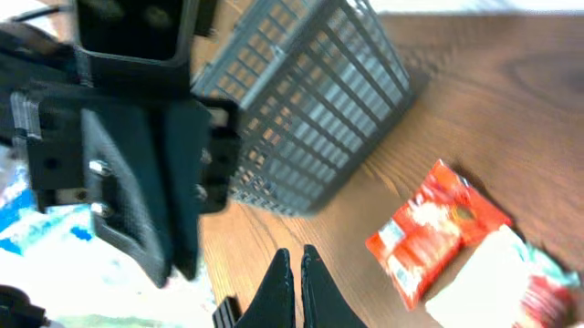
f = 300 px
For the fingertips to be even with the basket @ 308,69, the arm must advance 14 inches.
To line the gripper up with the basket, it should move 1 inch right and 1 inch up.
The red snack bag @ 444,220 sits 13 inches from the gripper's fingertips.
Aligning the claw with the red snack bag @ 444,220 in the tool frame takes 8 inches right and 6 inches down.
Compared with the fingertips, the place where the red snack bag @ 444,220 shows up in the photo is higher.
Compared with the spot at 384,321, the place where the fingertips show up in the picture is higher.
